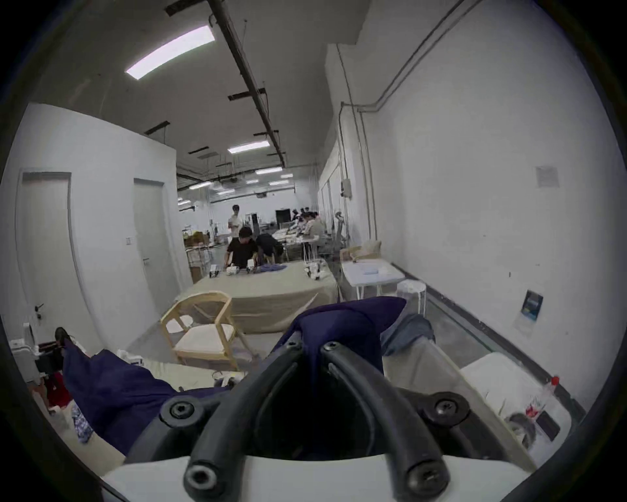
Prompt: Depth estimate for the spot at pixel x=335, y=169, please. I need it in meters. Round it.
Response: 3.7 m

Prompt: In this image, is the spot at pixel x=153, y=252 over 1 m away from the camera? Reply YES or NO.
Response: YES

Prompt: please estimate depth for the spot at pixel x=166, y=238
I need it in meters. Round it.
Response: 3.0 m

Prompt: Please report the distance between the lens and the spot at pixel x=158, y=193. I need it in meters. Round it.
Response: 2.7 m

Prompt: What's the distance to the spot at pixel x=227, y=273 from the camera position (meters)? Round it.
Response: 2.8 m

Prompt: What's the distance from my viewpoint to the spot at pixel x=167, y=300 (meters)? Round it.
Response: 2.7 m

Prompt: What's the camera's distance to the spot at pixel x=388, y=198 (meters)? Round it.
Response: 2.9 m

Prompt: how far apart the spot at pixel x=158, y=193 and the spot at pixel x=335, y=169
I need it in meters. Round it.
Response: 3.7 m

